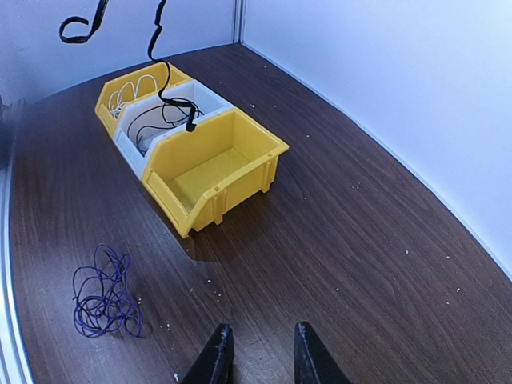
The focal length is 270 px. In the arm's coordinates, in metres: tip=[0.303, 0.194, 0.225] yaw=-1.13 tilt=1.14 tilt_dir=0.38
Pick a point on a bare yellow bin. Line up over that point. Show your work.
Bare yellow bin: at (202, 172)
Where the gripper would land: (240, 369)
Gap right in the picture ≈ -0.071 m
Gap up in the picture ≈ 0.282 m
Picture right, in the arm's axes = (cos(yaw), sin(yaw)) = (cos(-1.13), sin(-1.13)) = (0.427, -0.904)
Picture up, in the arm's axes = (-sin(yaw), cos(yaw)) = (0.904, 0.427)
Move = gap right * picture right + gap up * picture up = -0.071 * (0.427, -0.904) + 0.282 * (0.904, 0.427) = (0.225, 0.185) m
Target = tip + move = (0.303, 0.194) + (0.225, 0.185) = (0.528, 0.379) m
Length of the move = sqrt(0.225^2 + 0.185^2) = 0.291 m
Lined up to begin with (within 0.02 m)? 0.291 >= 0.02, so no
